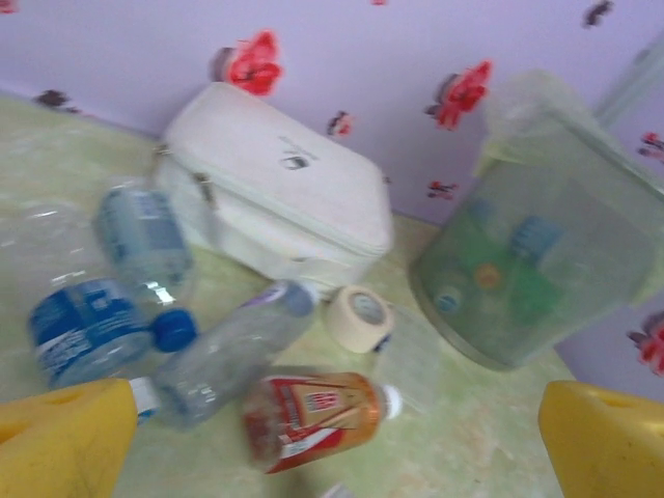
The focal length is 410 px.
What's the depth of the surface at (291, 144) in this frame?
19.1 in
I'd like the distance from the camera to the surface at (173, 423).
10.4 in
Compute the depth of the surface at (419, 30) in camera coordinates.
21.7 in
Is it the surface at (180, 420) or the surface at (110, 145) that's farther from the camera?
the surface at (110, 145)
